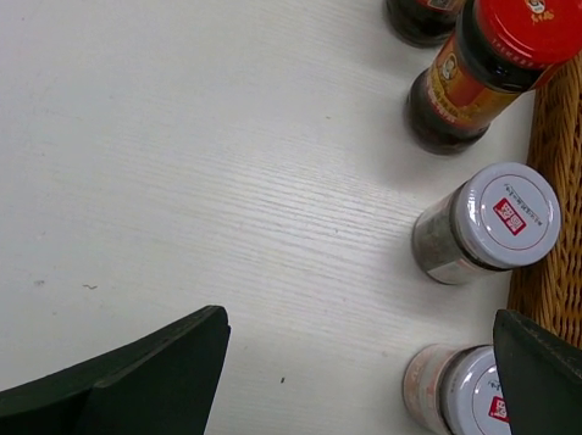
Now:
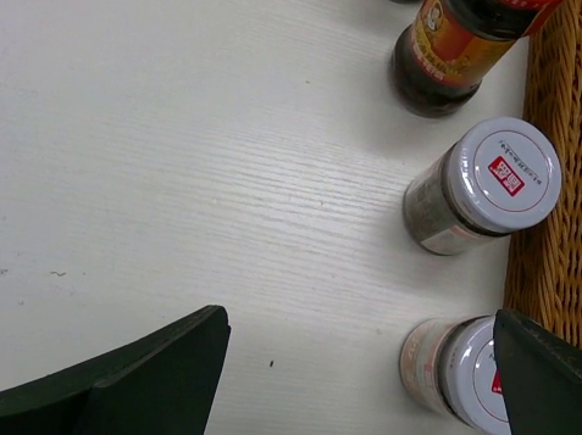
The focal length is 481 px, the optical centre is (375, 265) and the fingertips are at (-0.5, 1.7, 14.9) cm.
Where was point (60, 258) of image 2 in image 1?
[92, 273]
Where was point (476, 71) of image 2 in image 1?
[485, 116]
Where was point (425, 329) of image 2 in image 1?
[428, 354]
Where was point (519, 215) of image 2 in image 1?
[520, 253]
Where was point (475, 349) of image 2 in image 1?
[475, 375]
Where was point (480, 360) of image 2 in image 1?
[479, 385]
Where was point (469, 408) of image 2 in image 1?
[467, 431]
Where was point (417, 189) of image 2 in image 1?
[427, 222]
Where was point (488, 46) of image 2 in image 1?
[497, 97]
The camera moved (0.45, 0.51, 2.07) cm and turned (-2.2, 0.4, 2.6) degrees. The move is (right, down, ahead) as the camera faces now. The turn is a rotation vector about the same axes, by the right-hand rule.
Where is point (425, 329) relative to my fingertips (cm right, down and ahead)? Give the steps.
Same point in image 1: (428, 354)
Lens distortion: small
Corrected for the turn = (428, 354) rotated by (2.2, -0.4, -2.6) degrees = (428, 333)
Disparity in y = 333 − 329 = 4 px, too small to triangulate
Depth by eye ≈ 29.9 cm
Right of the camera = (x − centre x) × depth / focal length = (425 − 375) × 29.9 / 481 = 3.1 cm
Down from the camera = (y − centre y) × depth / focal length = (329 − 265) × 29.9 / 481 = 4.0 cm
Offset = (right, down, depth) − fingertips = (3.1, 4.0, 29.9) − (-0.5, 1.7, 14.9) = (3.6, 2.3, 15.0) cm
Between the fingers? no
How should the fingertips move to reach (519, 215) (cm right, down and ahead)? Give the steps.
Same point in image 1: (520, 253)
Lens distortion: small, but the shift is too small to rely on once the turn is undone
Depth by eye ≈ 24.7 cm
Right of the camera = (x − centre x) × depth / focal length = (519 − 375) × 24.7 / 481 = 7.4 cm
Down from the camera = (y − centre y) × depth / focal length = (215 − 265) × 24.7 / 481 = -2.6 cm
Offset = (right, down, depth) − fingertips = (7.4, -2.6, 24.7) − (-0.5, 1.7, 14.9) = (7.9, -4.3, 9.8) cm
Between the fingers? no
